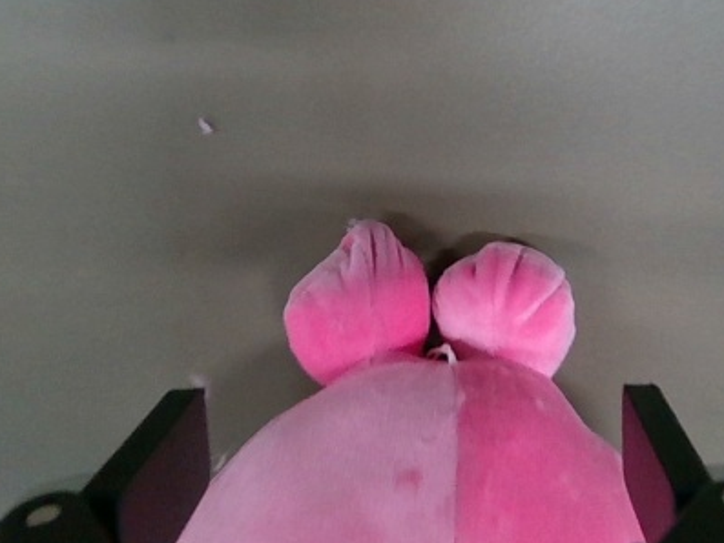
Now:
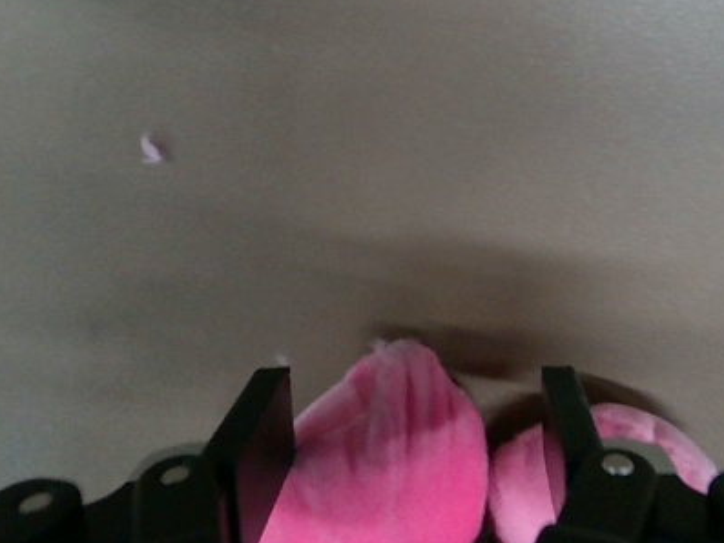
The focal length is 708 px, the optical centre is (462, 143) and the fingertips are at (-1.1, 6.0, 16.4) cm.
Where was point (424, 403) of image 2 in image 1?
[382, 252]
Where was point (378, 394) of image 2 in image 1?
[355, 249]
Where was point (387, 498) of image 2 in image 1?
[366, 303]
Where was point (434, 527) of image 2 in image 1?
[397, 318]
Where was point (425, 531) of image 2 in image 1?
[392, 320]
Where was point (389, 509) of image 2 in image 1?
[368, 308]
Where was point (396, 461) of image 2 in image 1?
[369, 284]
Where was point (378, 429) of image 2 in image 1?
[356, 267]
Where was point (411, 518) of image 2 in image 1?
[382, 313]
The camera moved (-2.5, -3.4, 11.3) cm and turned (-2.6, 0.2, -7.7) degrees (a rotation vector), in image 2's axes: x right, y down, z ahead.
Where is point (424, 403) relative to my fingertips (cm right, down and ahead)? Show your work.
In image 1: (382, 252)
Lens distortion: small
With the camera's turn undone = (382, 252) rotated by (2.6, -0.2, 7.7) degrees = (368, 208)
Shift in y = 208 - 403 = -195 px
Pixels from centre = 208 - 143 = 65 px
Depth = (focal length * move down - pixels from centre * move ahead) / shift = (708 * (-3.4) - 65 * 11.3) / (-195) = (-2407.2 - 734.5) / (-195) = -3141.7 / (-195) = 16.1 cm
Right of the camera = (x - centre x) * depth / focal length = (424 - 462) * 16.1 / 708 = -0.9 cm
Down from the camera = (y - centre y) * depth / focal length = (403 - 143) * 16.1 / 708 = 5.9 cm
Offset = (right, down, depth) - fingertips = (-0.9, 5.9, 16.1) - (-1.1, 6.0, 16.4) = (0.2, -0.1, -0.3) cm
Between the fingers? yes
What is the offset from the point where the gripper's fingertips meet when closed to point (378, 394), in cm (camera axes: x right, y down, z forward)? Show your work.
In image 1: (355, 249)
Lens distortion: small
With the camera's turn undone = (355, 249) rotated by (2.6, -0.2, 7.7) degrees = (342, 201)
Shift in y = 201 - 394 = -193 px
Pixels from centre = 201 - 143 = 58 px
Depth = (focal length * move down - pixels from centre * move ahead) / shift = (708 * (-3.4) - 58 * 11.3) / (-193) = (-2407.2 - 655.4) / (-193) = -3062.6 / (-193) = 15.9 cm
Right of the camera = (x - centre x) * depth / focal length = (378 - 462) * 15.9 / 708 = -1.9 cm
Down from the camera = (y - centre y) * depth / focal length = (394 - 143) * 15.9 / 708 = 5.6 cm
Offset = (right, down, depth) - fingertips = (-1.9, 5.6, 15.9) - (-1.1, 6.0, 16.4) = (-0.8, -0.4, -0.5) cm
Between the fingers? yes
